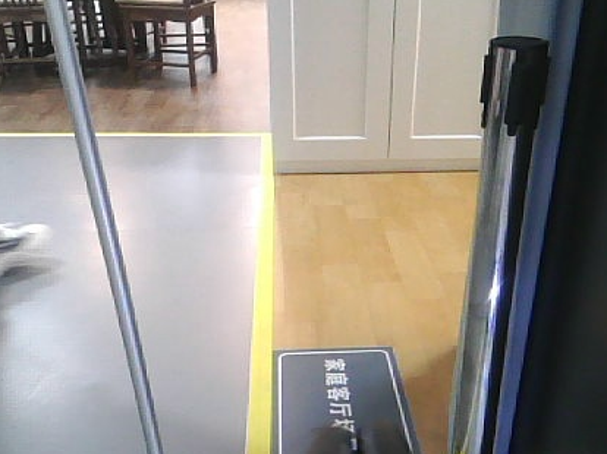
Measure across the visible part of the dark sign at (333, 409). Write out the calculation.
True size ≈ 29.3 cm
Edges: (275, 411), (407, 407)
Apparent size = √((407 - 275)² + (411 - 407)²) = 132 px
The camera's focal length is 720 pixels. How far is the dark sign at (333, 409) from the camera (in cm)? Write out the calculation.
Distance = focal length × true size / apparent size = 720 × 29.3 / 132 = 159.8 cm
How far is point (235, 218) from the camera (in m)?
2.530
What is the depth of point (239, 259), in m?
2.250
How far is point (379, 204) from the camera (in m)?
2.712
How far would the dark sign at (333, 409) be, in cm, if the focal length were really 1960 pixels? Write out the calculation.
Distance = focal length × true size / apparent size = 1960 × 29.3 / 132 = 435.1 cm
